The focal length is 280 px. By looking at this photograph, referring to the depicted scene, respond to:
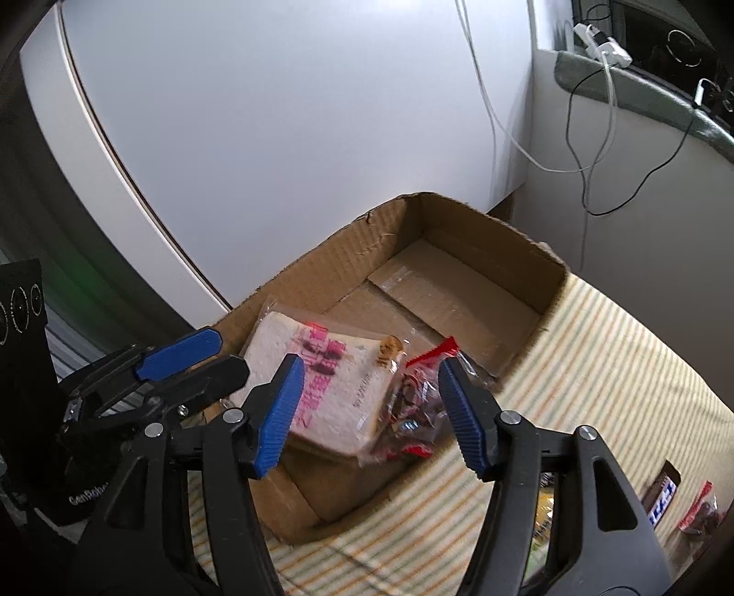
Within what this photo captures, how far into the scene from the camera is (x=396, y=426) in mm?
153

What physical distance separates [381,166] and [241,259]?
0.583 ft

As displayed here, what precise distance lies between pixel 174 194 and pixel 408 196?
206 millimetres

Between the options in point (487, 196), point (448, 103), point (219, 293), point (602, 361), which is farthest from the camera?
point (487, 196)

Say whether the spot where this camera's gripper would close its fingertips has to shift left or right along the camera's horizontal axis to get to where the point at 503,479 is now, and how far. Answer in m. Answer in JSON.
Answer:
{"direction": "right", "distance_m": 0.031}

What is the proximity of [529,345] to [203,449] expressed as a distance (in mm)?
160

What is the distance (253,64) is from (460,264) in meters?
0.255

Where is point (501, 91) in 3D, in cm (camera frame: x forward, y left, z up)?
(33.0, -20.9, 31.4)

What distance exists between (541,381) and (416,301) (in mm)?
126

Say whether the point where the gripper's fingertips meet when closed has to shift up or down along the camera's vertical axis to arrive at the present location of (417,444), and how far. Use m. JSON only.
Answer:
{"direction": "down", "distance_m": 0.051}

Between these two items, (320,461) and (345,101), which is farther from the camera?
(345,101)

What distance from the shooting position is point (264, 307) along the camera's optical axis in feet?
0.715

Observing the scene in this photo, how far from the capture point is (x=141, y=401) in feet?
0.271

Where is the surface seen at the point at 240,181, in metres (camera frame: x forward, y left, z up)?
(0.205, 0.107, 0.090)

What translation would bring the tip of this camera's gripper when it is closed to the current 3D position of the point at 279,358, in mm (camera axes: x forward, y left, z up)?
(48, 61, -9)

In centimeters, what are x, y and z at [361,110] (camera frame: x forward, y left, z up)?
(23.4, 0.7, 17.4)

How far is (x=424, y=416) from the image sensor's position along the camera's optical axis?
151 millimetres

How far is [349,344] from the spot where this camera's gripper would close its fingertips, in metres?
0.052

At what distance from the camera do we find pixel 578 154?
1.238ft

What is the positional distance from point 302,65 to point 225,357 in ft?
0.735

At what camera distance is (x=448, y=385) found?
10.1cm

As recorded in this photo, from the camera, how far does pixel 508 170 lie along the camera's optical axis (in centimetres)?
46.6

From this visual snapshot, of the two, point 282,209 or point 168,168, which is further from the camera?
point 282,209

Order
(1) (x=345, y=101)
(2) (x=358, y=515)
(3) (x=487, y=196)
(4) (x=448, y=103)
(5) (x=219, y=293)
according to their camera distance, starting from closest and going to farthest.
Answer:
(2) (x=358, y=515) < (1) (x=345, y=101) < (5) (x=219, y=293) < (4) (x=448, y=103) < (3) (x=487, y=196)

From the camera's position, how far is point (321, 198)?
268 millimetres

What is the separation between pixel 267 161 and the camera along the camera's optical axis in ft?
0.690
